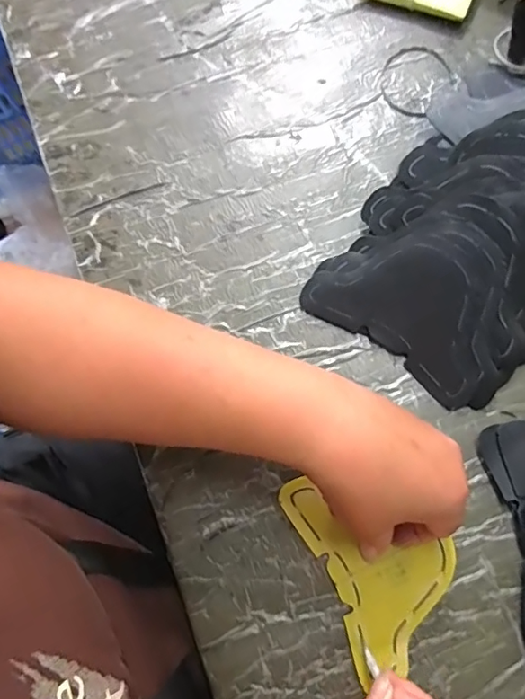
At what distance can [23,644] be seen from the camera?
21.3 cm

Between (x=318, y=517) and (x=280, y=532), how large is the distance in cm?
2.6

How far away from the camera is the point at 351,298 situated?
0.36m

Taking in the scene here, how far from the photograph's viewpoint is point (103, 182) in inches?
16.29

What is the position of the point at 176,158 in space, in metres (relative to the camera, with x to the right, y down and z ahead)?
(-0.065, -0.146, 0.416)

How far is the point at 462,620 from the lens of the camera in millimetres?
315

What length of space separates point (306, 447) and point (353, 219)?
0.670 feet

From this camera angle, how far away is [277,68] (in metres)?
0.43

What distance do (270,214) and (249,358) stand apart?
16.4 cm

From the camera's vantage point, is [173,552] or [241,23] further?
[241,23]

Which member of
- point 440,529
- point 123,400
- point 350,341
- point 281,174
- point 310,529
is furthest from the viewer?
point 281,174

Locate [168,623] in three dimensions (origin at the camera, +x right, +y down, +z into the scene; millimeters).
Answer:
(-64, 189, 362)

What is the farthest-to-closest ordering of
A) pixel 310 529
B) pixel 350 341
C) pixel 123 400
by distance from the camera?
pixel 350 341
pixel 310 529
pixel 123 400

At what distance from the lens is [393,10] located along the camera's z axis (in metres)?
0.43

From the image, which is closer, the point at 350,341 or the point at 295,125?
the point at 350,341

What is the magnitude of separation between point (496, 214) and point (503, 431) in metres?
0.14

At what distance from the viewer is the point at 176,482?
35.2 centimetres

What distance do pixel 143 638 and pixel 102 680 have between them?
98mm

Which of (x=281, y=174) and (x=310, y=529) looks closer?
(x=310, y=529)

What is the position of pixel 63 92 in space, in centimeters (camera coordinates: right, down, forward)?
(-15.6, -20.3, 43.8)

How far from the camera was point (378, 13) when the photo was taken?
435 mm

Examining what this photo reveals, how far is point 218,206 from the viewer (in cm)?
40.4

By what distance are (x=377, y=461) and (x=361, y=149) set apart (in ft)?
0.85
